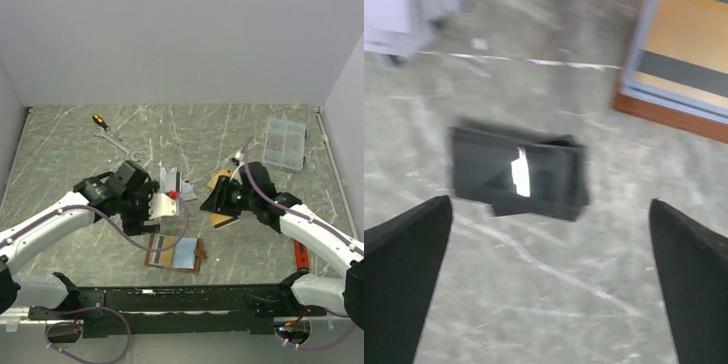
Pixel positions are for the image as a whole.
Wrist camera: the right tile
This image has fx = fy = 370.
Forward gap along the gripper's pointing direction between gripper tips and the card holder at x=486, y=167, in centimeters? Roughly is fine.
~9 centimeters
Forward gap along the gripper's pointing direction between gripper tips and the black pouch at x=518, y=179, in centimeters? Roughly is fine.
~8 centimeters
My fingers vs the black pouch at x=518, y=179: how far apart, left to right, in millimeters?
29 millimeters to the left
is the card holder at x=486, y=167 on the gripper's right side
No
